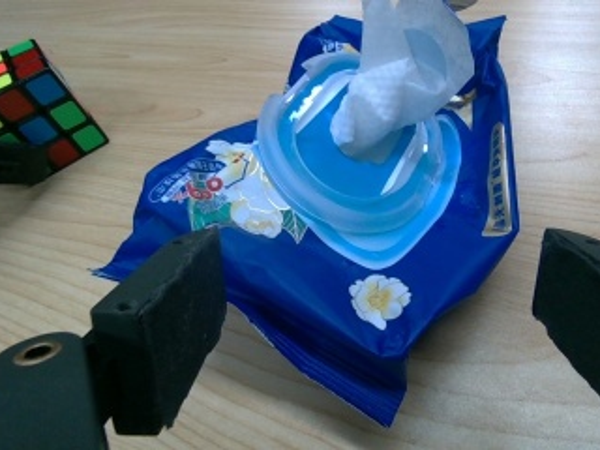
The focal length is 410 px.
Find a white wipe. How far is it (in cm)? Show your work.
Location: (404, 66)
Edges: (359, 68), (458, 92)
Apparent size = sqrt((458 - 359)^2 + (92 - 68)^2) = 102 px
Real size ≈ 4.1 cm
Depth = focal length * real size / apparent size = 410 * 4.1 / 102 = 16.5 cm
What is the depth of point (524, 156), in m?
0.207
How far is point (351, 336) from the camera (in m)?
0.120
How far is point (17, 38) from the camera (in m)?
0.408
